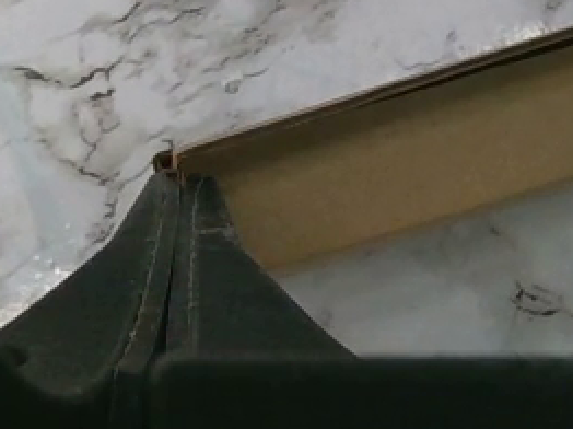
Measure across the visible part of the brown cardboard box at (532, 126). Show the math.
Physical size: about 2.6 cm
Edges: (508, 49), (551, 185)
Size in the image = sqrt((551 - 508)^2 + (185 - 49)^2) = 143 px
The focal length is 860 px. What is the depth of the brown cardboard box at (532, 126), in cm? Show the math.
Depth = focal length * physical size / size in the image = 860 * 2.6 / 143 = 15.6 cm
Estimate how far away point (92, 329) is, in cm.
8.3
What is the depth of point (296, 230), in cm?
15.3
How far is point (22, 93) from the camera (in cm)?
24.5
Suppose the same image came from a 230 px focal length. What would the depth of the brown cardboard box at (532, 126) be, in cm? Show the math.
Depth = focal length * physical size / size in the image = 230 * 2.6 / 143 = 4.2 cm
